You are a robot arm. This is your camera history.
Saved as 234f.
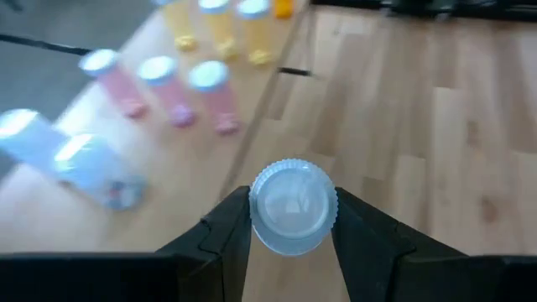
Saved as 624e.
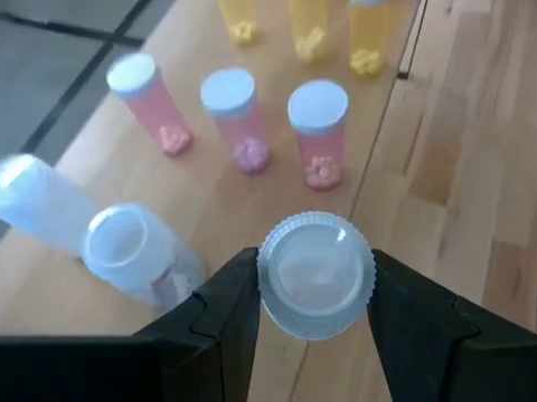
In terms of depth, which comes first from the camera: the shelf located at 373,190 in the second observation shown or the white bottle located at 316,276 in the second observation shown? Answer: Looks like the white bottle.
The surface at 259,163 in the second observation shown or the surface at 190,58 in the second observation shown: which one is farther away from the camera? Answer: I'd go with the surface at 190,58 in the second observation shown.
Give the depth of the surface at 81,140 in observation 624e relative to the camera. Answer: Maybe 25.9 cm.
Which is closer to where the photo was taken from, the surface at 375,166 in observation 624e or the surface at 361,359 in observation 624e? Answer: It looks like the surface at 361,359 in observation 624e is nearer.
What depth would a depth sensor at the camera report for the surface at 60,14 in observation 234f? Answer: 234.4 cm, roughly.
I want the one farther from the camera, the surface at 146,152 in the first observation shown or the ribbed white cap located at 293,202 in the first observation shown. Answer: The surface at 146,152 in the first observation shown is further away.
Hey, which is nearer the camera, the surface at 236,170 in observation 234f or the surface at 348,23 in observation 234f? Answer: Closer: the surface at 236,170 in observation 234f
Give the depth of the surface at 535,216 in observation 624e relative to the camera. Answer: About 32.2 cm.
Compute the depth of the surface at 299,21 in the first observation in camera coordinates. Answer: Maybe 32.3 cm.
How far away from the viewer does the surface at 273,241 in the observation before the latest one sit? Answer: Estimated at 9.5 cm.
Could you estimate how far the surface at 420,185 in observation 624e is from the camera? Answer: Depth: 35.6 cm.
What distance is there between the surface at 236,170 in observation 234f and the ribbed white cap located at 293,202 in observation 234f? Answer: Close to 13.6 cm.
